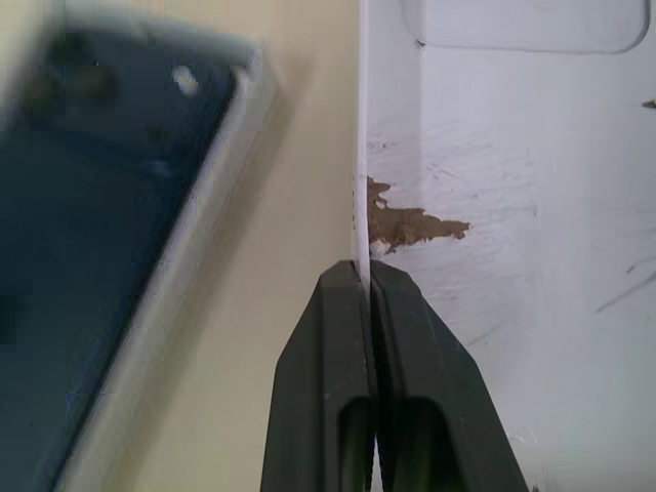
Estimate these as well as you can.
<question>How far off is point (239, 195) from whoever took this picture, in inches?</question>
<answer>It's about 5.7in away.</answer>
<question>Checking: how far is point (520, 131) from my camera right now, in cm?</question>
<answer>Point (520, 131) sits about 13.3cm away.</answer>
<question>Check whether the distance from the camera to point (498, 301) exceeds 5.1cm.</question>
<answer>yes</answer>
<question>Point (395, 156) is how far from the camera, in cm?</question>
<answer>12.6cm, roughly.</answer>
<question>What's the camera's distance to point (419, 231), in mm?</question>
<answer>Looks like 122mm.</answer>
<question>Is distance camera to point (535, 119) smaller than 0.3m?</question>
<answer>yes</answer>
